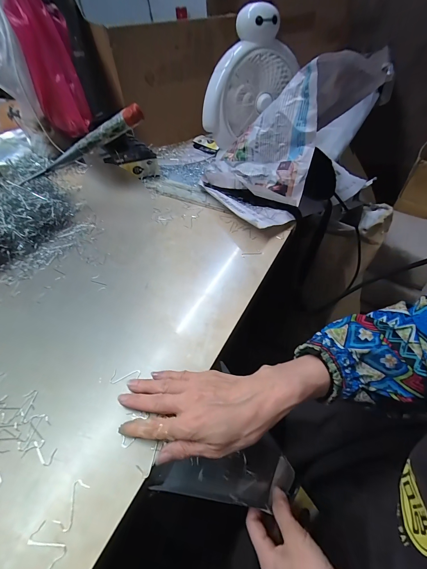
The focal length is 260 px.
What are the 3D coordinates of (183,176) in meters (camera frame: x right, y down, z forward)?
(-0.074, -0.268, 0.650)

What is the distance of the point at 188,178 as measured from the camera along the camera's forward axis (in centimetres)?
64.4

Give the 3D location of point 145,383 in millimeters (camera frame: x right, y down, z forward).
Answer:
(-79, 116, 306)

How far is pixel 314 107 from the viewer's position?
1.354 feet

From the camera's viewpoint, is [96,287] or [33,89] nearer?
[96,287]

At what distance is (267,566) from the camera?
0.270 metres

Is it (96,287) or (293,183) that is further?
(293,183)

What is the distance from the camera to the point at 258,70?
635mm

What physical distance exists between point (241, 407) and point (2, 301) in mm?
399

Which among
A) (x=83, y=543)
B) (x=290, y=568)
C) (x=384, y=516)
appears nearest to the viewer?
(x=83, y=543)

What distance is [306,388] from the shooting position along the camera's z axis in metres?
0.261

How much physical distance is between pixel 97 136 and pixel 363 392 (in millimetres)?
544

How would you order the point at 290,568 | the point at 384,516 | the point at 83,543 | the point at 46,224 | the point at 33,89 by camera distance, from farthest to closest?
the point at 33,89
the point at 46,224
the point at 384,516
the point at 290,568
the point at 83,543

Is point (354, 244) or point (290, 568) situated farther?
point (354, 244)

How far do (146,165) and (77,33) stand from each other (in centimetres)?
29.1

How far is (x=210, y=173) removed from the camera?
59.0 centimetres

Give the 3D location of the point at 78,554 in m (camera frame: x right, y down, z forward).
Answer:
(-0.115, 0.231, 0.224)

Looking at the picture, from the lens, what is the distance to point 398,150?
1.218 meters

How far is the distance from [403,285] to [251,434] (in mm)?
983

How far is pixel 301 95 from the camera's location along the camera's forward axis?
43.0 cm

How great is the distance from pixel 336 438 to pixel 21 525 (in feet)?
1.398

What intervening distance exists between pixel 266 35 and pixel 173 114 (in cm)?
36.7

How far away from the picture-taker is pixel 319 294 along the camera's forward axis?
837 mm
